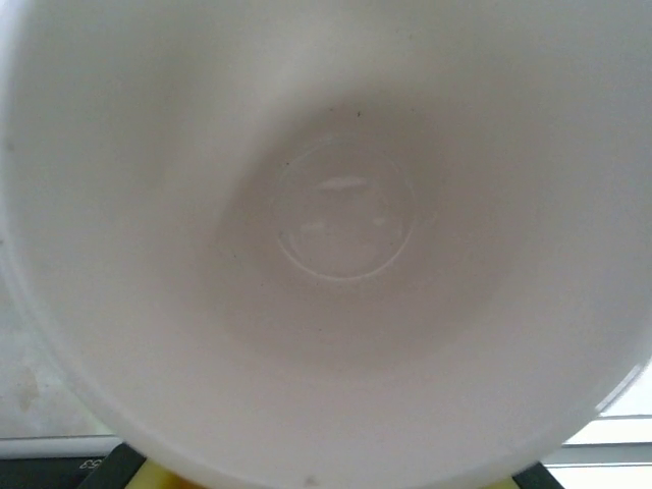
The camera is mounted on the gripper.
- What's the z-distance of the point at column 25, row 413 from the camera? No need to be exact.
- 174 mm.
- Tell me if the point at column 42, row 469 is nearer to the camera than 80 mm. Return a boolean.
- False
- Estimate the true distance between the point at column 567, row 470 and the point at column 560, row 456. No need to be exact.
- 6 mm.
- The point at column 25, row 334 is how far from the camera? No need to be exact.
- 171 mm.
